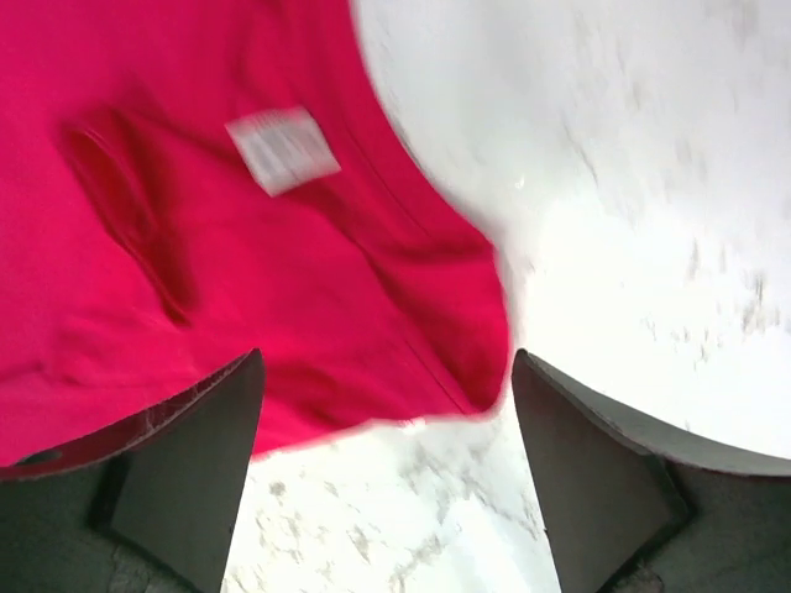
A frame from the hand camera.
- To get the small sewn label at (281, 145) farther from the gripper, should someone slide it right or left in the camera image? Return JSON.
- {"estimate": "left"}
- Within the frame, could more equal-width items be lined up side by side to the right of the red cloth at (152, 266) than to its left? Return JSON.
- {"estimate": "yes"}
